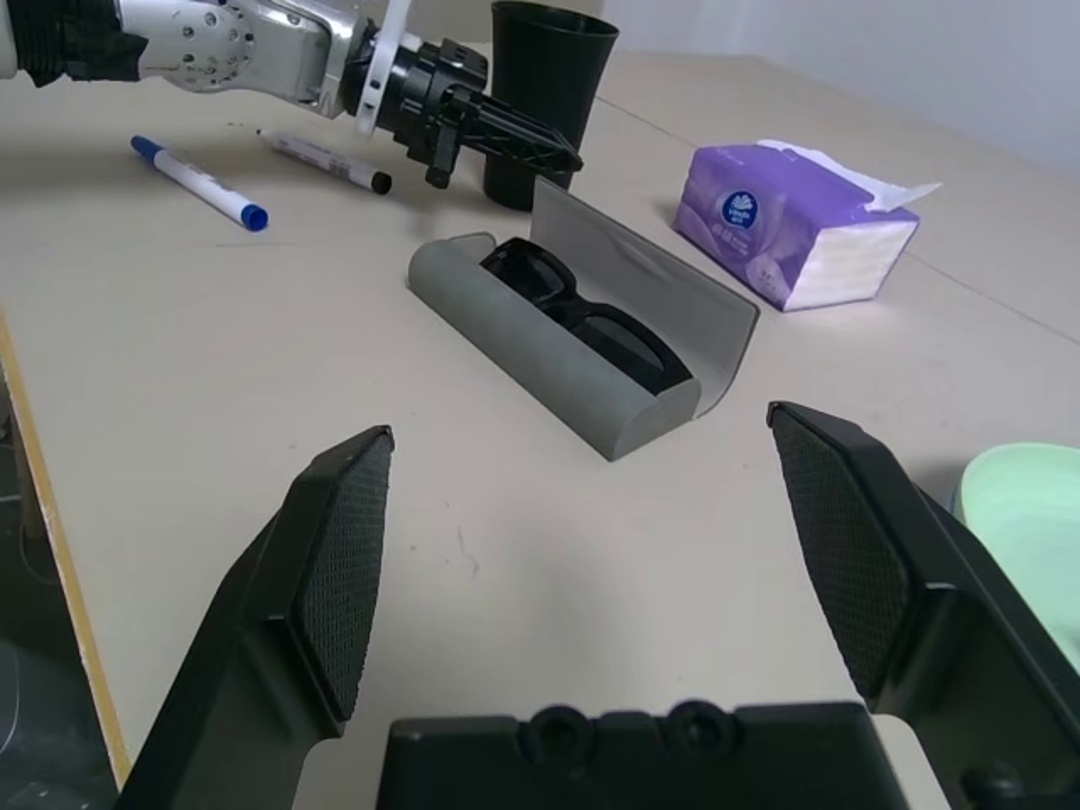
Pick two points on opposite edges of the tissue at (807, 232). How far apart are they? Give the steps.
Physical span ≈ 14.7 cm
Opposite edges: (683, 199), (898, 257)
Span in the image = sqrt((898 - 683)^2 + (257 - 199)^2) = 223 px
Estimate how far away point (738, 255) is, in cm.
43.8
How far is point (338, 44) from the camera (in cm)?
34.4
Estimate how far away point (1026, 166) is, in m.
0.880
